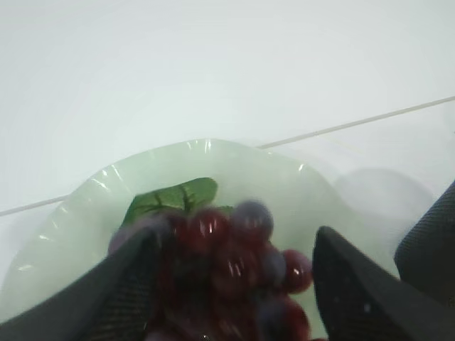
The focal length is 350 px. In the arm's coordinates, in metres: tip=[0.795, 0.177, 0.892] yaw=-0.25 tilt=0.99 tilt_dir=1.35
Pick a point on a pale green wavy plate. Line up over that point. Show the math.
Pale green wavy plate: pixel (93, 192)
Going straight down, the gripper lands at: (237, 325)
Gap right in the image ~ -0.092 m
Gap up in the image ~ 0.067 m
Image right, in the arm's axes = (cos(yaw), sin(yaw)) = (cos(-0.25), sin(-0.25)) = (0.969, -0.247)
Image up, in the arm's axes = (-sin(yaw), cos(yaw)) = (0.247, 0.969)
Move = gap right * image right + gap up * image up = -0.092 * (0.969, -0.247) + 0.067 * (0.247, 0.969) = (-0.073, 0.088) m
Target = tip + move = (0.795, 0.177) + (-0.073, 0.088) = (0.722, 0.265) m
Length of the move = sqrt((-0.073)**2 + 0.088**2) = 0.114 m
Already lined up (within 0.02 m)? 0.114 >= 0.02, so no
